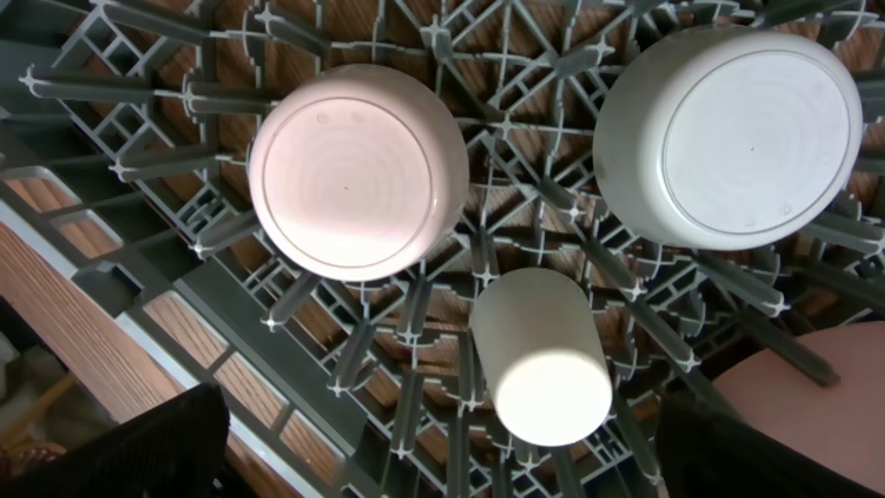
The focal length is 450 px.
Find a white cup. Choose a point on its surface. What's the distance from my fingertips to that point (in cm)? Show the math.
Where the fingertips would meet: pixel (439, 409), depth ≈ 9.5 cm
White cup: pixel (539, 346), depth ≈ 21.0 cm
Forward = object depth - fingertip depth = 21.0 - 9.5 = 11.5 cm
Right of the fingertips ≈ 4.6 cm
Down from the fingertips ≈ 1.1 cm
Distance = √(forward² + right² + down²) = √(11.5² + 4.6² + 1.1²) = 12.4 cm
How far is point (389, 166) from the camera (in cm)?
20.6
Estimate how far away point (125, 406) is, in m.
0.37
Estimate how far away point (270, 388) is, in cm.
28.2
